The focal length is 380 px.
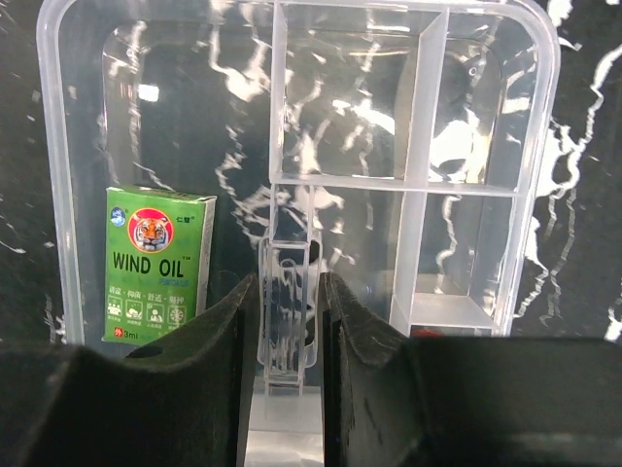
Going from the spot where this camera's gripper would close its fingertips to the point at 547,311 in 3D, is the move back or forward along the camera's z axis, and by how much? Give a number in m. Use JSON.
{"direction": "forward", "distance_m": 0.029}

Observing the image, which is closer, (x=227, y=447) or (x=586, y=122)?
(x=227, y=447)

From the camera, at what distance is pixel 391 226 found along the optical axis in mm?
162

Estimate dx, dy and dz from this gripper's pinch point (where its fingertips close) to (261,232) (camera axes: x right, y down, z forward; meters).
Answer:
(-0.013, -0.019, 0.010)

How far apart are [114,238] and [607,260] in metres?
0.21

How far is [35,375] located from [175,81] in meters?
0.13

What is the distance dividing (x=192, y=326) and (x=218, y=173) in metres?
0.08

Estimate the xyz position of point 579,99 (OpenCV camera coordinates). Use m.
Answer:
(0.109, -0.056, 0.154)

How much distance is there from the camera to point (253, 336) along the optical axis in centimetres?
11.4

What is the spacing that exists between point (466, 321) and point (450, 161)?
60 mm

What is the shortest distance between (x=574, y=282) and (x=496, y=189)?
3.17 inches

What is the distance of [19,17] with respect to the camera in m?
0.13

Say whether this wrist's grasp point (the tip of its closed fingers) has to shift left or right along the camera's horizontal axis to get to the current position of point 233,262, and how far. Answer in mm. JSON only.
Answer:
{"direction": "left", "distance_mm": 25}

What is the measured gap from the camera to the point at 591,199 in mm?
165

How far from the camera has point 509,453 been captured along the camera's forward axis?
2.9cm

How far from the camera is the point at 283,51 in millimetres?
137

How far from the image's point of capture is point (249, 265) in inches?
6.39

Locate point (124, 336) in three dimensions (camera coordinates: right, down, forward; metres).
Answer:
(-0.066, 0.035, 0.134)

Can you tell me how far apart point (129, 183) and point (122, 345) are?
0.06 m

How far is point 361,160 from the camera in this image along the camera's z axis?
0.15 meters

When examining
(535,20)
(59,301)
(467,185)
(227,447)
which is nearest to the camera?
(227,447)

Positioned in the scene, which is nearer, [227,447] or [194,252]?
[227,447]

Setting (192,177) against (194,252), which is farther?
(192,177)

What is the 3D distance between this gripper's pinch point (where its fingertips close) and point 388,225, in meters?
0.05

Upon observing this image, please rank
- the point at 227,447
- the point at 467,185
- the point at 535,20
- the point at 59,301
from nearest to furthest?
the point at 227,447, the point at 535,20, the point at 467,185, the point at 59,301

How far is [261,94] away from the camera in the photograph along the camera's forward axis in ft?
0.48

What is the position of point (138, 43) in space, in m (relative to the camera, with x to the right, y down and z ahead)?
(-0.063, -0.070, 0.138)
